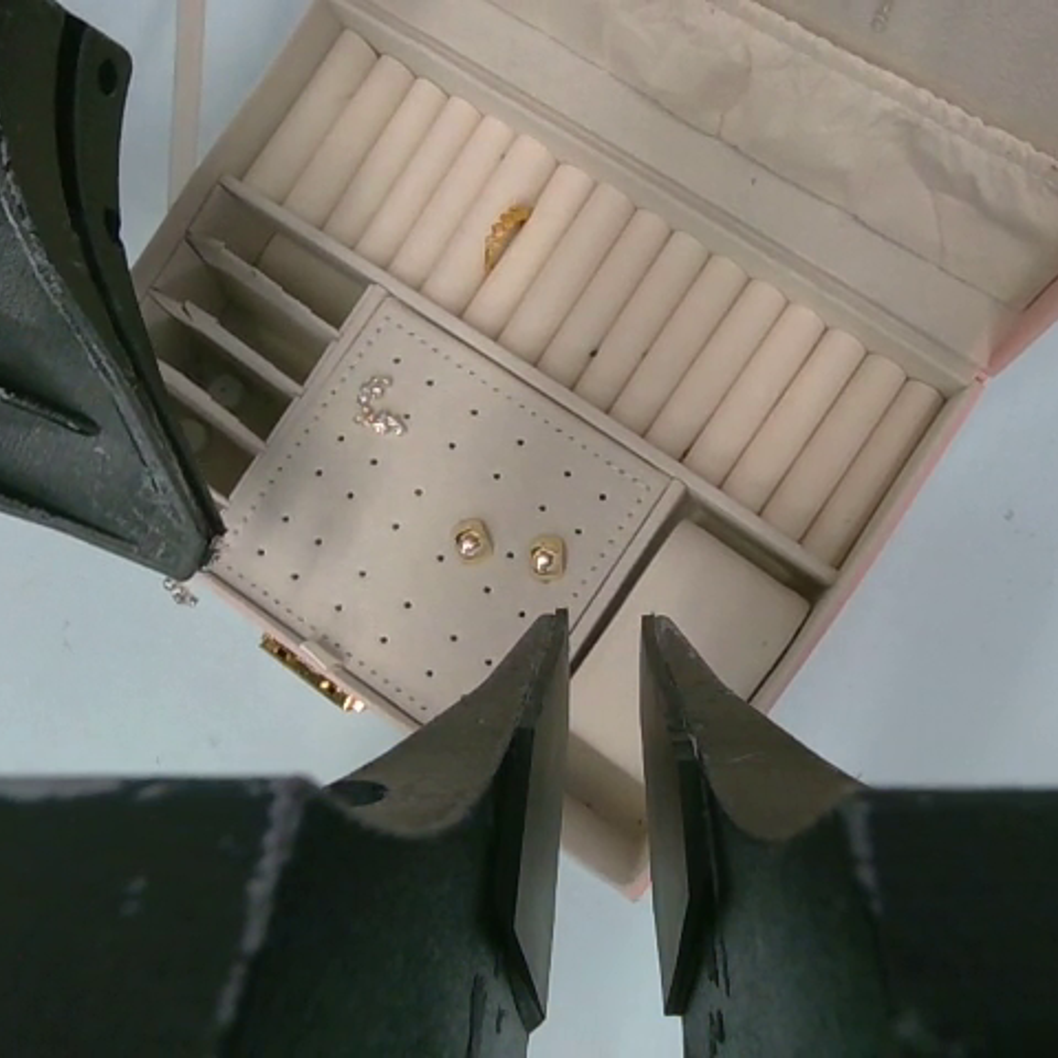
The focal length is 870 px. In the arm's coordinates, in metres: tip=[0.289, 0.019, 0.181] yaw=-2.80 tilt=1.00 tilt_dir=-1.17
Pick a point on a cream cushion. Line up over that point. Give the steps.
Cream cushion: at (715, 620)
Spot straight below the gripper: (637, 631)
Offset right in the picture: about 0.021 m
Offset up in the picture: about 0.002 m
Picture right, in the arm's axes = (cos(yaw), sin(yaw)) = (cos(-2.80), sin(-2.80)) = (-0.942, -0.335)
Picture up, in the arm's axes = (-sin(yaw), cos(yaw)) = (0.335, -0.942)
Move = offset right * picture right + offset up * picture up = 0.021 * (-0.942, -0.335) + 0.002 * (0.335, -0.942) = (-0.019, -0.009) m
Goal = tip + move = (0.289, 0.019) + (-0.019, -0.009) = (0.270, 0.010) m
Distance to move = sqrt((-0.019)^2 + (-0.009)^2) = 0.021 m
Lined up already (within 0.02 m)? 0.021 >= 0.02, so no
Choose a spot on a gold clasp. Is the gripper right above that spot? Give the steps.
Gold clasp: at (311, 675)
Spot straight below the gripper: (637, 631)
Offset right in the picture: about -0.094 m
Offset up in the picture: about -0.012 m
Picture right, in the arm's axes = (cos(yaw), sin(yaw)) = (cos(-2.80), sin(-2.80)) = (-0.942, -0.335)
Picture up, in the arm's axes = (-sin(yaw), cos(yaw)) = (0.335, -0.942)
Move = offset right * picture right + offset up * picture up = -0.094 * (-0.942, -0.335) + (-0.012) * (0.335, -0.942) = (0.085, 0.043) m
Goal = tip + move = (0.289, 0.019) + (0.085, 0.043) = (0.374, 0.062) m
Distance to move = sqrt(0.085^2 + 0.043^2) = 0.095 m
Lined up (within 0.02 m)? 0.095 >= 0.02, so no
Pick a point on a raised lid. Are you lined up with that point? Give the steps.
Raised lid: at (865, 113)
Spot straight below the gripper: (637, 631)
Offset right in the picture: about 0.057 m
Offset up in the picture: about 0.119 m
Picture right, in the arm's axes = (cos(yaw), sin(yaw)) = (cos(-2.80), sin(-2.80)) = (-0.942, -0.335)
Picture up, in the arm's axes = (-sin(yaw), cos(yaw)) = (0.335, -0.942)
Move = offset right * picture right + offset up * picture up = 0.057 * (-0.942, -0.335) + 0.119 * (0.335, -0.942) = (-0.014, -0.131) m
Goal = tip + move = (0.289, 0.019) + (-0.014, -0.131) = (0.275, -0.112) m
Distance to move = sqrt((-0.014)^2 + (-0.131)^2) = 0.132 m
Lined up (within 0.02 m)? 0.132 >= 0.02, so no
